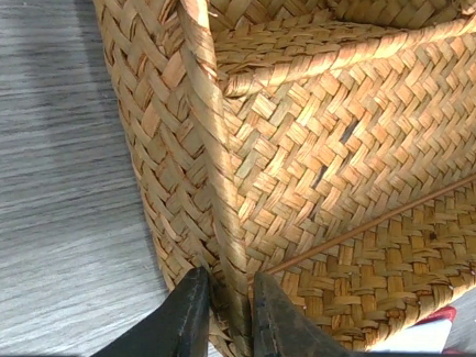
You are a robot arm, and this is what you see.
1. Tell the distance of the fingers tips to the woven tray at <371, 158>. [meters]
0.103
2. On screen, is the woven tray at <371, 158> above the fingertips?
yes
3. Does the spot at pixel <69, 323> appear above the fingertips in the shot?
no
